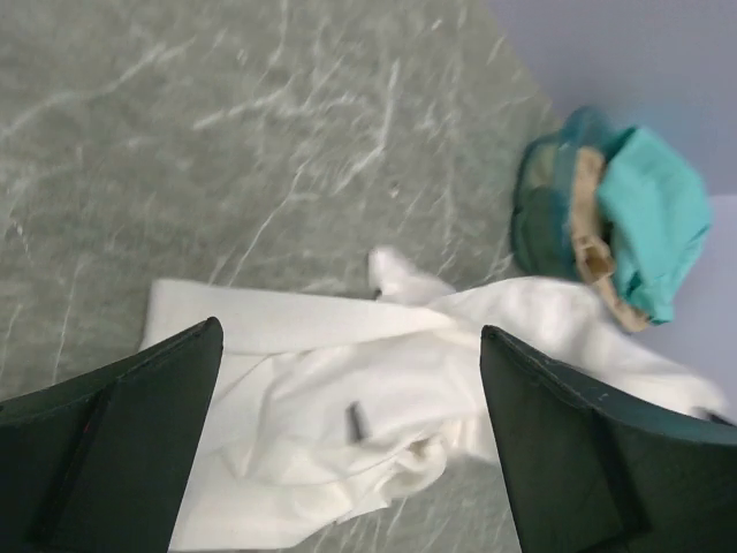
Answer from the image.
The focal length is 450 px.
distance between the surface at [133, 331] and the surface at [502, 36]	55.7 cm
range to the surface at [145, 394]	10.0 cm
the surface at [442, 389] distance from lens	37.3 cm
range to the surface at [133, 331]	26.2 cm
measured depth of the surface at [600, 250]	51.9 cm
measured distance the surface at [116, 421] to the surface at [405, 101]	41.1 cm
